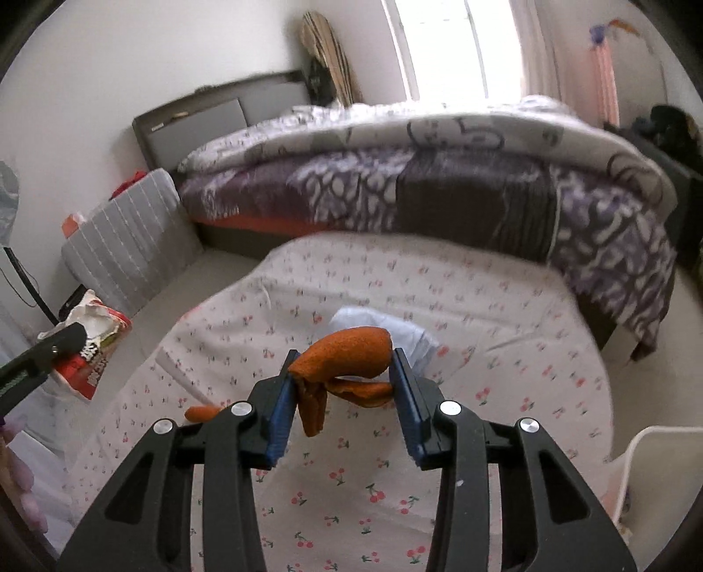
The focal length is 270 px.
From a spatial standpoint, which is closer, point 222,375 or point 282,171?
point 222,375

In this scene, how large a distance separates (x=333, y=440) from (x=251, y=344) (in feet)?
0.552

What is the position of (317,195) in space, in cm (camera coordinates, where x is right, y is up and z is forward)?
(-6.2, 20.7, 55.8)

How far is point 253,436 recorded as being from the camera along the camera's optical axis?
66 mm

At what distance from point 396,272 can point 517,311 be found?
164mm

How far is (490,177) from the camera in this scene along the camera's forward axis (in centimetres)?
35.1

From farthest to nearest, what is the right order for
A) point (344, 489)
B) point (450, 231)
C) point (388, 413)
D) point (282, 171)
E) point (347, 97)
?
point (347, 97), point (282, 171), point (450, 231), point (388, 413), point (344, 489)

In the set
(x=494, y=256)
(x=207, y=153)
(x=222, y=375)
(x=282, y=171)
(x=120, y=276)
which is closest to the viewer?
(x=222, y=375)

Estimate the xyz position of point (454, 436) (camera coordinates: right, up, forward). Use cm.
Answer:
(3.0, -3.9, 6.2)

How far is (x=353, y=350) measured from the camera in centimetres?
10.6

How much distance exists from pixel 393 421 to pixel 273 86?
227.0 centimetres

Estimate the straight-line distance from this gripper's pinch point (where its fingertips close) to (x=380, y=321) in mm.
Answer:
109

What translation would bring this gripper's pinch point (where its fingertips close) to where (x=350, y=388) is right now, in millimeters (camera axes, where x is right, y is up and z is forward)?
(1, -1, -29)

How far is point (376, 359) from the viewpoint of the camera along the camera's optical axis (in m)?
0.106

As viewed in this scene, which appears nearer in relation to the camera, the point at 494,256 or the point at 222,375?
the point at 222,375

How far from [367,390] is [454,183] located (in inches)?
15.04

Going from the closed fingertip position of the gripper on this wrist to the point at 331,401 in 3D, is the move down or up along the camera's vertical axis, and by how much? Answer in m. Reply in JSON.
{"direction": "down", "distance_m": 0.070}

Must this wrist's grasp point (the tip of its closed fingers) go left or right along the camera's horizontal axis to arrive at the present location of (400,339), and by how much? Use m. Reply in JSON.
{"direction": "right", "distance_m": 0.043}

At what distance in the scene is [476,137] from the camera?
420 millimetres

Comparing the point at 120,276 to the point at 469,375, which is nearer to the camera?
the point at 469,375

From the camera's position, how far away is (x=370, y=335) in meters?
0.113

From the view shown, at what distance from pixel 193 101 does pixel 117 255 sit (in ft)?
3.684

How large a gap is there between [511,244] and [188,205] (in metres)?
1.279

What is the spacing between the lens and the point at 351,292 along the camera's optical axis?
34.5 cm

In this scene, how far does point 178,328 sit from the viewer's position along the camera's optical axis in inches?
15.40

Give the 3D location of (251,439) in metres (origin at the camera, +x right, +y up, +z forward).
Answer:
(-0.027, -0.042, 0.065)

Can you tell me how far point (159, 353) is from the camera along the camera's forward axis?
0.353 metres
